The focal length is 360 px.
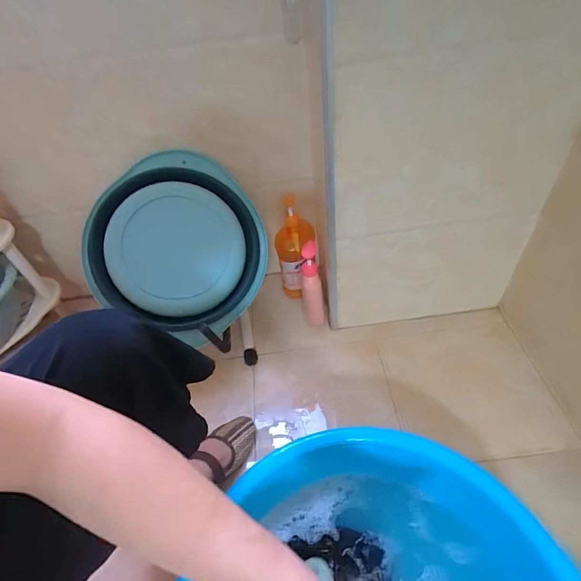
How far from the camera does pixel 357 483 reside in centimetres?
60.2

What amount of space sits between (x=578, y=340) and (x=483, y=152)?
1.385 ft

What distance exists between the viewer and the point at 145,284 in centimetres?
72.0

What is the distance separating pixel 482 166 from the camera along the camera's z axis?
24.63 inches

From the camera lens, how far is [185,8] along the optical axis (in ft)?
1.702

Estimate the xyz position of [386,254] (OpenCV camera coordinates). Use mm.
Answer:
(198, -74, 749)

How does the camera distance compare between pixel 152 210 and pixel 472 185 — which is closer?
pixel 472 185

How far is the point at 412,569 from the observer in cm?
52.0

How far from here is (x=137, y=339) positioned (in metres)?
0.380

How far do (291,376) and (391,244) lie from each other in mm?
372

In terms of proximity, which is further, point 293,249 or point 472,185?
point 293,249

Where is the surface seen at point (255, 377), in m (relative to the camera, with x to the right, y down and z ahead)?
(-0.082, 0.203, 0.845)

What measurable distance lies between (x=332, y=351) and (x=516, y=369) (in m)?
0.392

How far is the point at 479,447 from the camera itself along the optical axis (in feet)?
2.277

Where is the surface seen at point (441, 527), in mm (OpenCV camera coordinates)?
(228, 359, 550)

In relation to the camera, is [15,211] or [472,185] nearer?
[472,185]

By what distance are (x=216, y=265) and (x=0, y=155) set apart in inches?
19.28

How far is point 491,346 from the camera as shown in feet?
2.678

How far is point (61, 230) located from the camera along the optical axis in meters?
0.940

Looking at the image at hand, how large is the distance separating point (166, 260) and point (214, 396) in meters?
0.314

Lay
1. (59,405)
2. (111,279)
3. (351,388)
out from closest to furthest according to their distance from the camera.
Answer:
(59,405)
(111,279)
(351,388)

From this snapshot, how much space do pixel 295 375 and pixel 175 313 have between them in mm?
305

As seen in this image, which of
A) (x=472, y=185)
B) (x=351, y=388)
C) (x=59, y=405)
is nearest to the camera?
(x=59, y=405)
